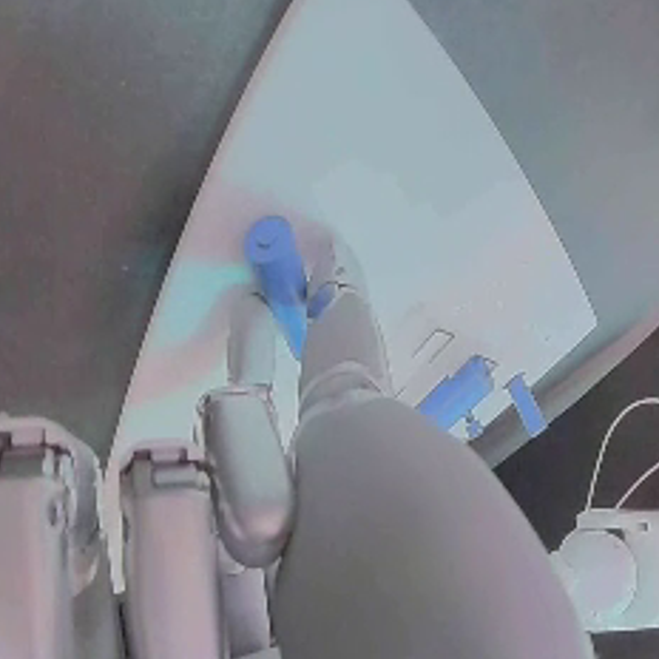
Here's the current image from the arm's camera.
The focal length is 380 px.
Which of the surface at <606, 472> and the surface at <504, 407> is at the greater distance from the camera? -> The surface at <606, 472>.
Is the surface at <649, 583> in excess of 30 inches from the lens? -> No.
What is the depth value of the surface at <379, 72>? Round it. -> ~4 inches.
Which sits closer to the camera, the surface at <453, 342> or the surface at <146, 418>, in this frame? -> The surface at <146, 418>.
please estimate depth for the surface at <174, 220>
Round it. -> ~4 inches.
